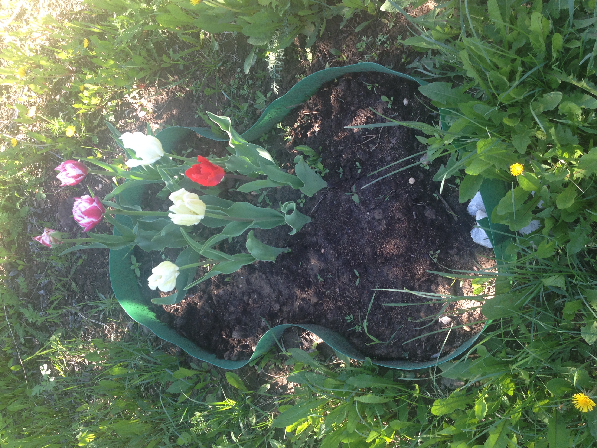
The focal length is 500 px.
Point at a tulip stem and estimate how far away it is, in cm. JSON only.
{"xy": [141, 213], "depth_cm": 89.7}
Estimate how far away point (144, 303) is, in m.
1.143
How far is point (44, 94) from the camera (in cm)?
136.2
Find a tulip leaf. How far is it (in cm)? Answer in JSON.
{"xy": [225, 268], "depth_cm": 88.0}
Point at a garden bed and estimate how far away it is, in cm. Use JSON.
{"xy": [343, 238], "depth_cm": 95.1}
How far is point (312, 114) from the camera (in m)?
0.994
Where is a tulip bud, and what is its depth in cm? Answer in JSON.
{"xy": [142, 148], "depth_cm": 85.2}
